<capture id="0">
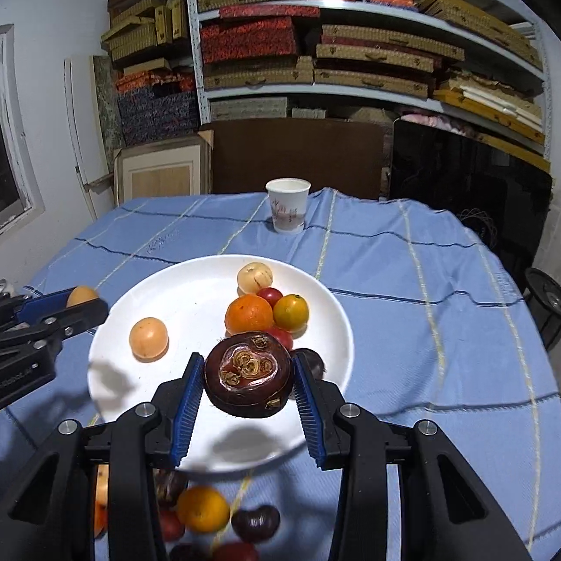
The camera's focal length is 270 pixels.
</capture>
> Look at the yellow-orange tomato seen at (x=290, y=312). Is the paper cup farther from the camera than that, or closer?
farther
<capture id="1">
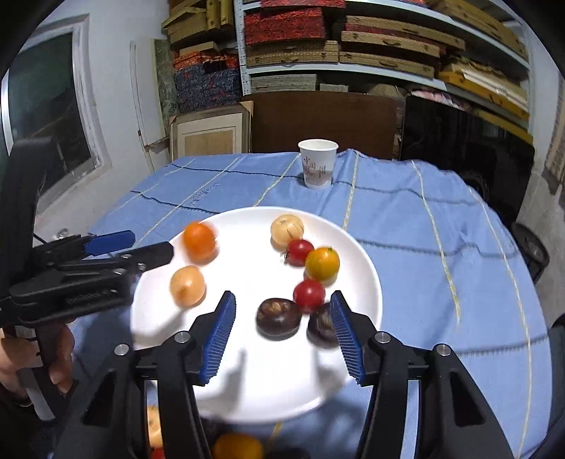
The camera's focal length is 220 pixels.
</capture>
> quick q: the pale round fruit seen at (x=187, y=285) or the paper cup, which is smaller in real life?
pale round fruit
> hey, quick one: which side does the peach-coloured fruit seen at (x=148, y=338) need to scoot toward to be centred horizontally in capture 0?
right
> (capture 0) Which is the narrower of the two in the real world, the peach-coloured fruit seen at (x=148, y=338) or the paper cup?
peach-coloured fruit
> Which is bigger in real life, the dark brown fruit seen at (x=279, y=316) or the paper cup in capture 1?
paper cup
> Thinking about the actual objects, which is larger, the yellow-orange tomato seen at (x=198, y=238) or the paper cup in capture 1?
paper cup
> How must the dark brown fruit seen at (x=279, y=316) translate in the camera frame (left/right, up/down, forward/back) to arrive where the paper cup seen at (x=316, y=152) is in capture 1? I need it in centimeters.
right 6; up 22; forward 17
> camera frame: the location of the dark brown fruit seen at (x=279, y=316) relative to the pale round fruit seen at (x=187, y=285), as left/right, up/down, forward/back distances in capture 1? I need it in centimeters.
right 10; down 2; back 3
